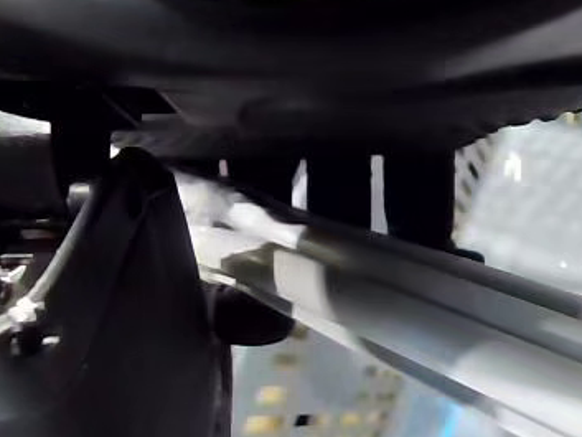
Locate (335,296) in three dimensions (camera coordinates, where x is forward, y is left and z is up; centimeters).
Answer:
(9.0, -0.8, -1.4)

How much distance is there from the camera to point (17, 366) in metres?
0.05

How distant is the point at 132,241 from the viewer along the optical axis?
66 mm

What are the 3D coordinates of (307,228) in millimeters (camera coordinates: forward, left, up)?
(96, -3, -2)

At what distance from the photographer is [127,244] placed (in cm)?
6.6

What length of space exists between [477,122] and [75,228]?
0.06m

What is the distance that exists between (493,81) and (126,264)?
0.05 m

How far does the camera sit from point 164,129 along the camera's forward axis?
0.08m

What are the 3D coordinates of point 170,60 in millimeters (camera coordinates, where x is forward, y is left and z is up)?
(53, 13, 17)

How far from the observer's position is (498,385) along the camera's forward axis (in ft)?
0.25

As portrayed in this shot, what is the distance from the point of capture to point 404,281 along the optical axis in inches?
3.38

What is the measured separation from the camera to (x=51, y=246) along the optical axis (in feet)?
0.21

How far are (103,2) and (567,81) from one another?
0.06 m

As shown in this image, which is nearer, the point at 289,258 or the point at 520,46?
the point at 520,46

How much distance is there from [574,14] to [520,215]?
0.28 metres

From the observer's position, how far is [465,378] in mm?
78

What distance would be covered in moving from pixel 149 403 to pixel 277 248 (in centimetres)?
3.8

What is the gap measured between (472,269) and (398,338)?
0.02 meters

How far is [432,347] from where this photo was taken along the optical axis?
8.1 cm

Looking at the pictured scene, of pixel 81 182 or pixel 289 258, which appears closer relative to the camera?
pixel 81 182

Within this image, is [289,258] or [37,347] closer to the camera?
[37,347]
